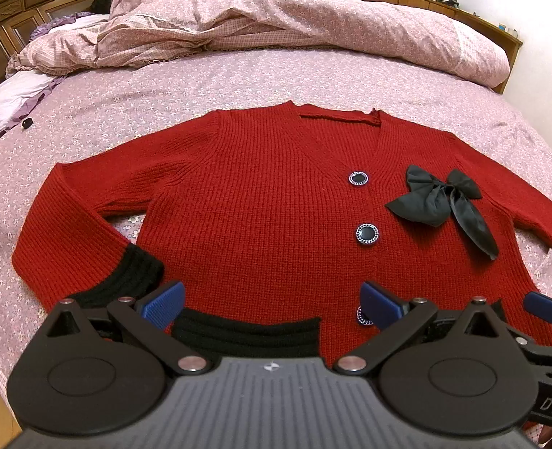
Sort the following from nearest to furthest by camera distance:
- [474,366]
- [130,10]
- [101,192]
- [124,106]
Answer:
1. [474,366]
2. [101,192]
3. [124,106]
4. [130,10]

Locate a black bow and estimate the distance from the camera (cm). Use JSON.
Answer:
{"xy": [443, 205], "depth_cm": 26.3}

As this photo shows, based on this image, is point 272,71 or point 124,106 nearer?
point 124,106

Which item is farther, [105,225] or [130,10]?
[130,10]

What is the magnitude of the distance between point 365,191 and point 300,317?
14.7cm

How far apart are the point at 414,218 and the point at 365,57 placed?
1.962ft

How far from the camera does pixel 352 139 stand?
0.340 meters

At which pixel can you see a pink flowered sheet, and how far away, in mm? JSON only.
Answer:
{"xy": [201, 86], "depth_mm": 456}

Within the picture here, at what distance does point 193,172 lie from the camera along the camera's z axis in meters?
0.277

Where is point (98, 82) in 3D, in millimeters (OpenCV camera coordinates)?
(-458, -365, 514)

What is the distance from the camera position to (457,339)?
6.2cm

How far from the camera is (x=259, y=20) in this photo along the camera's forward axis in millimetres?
535

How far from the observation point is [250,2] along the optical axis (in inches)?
20.15

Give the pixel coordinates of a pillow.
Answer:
[16,94]

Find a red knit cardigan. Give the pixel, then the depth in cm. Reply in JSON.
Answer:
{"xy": [259, 209], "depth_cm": 25.4}

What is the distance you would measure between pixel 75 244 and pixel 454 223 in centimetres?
38.9

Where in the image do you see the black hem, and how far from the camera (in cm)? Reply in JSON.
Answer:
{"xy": [248, 335], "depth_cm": 19.7}

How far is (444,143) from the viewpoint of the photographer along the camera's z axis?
34.5 centimetres

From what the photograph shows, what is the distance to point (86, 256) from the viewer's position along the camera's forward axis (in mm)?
200

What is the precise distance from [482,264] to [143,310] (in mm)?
311

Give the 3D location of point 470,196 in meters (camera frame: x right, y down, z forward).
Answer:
(0.243, -0.034, 0.273)

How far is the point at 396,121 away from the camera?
0.368 meters
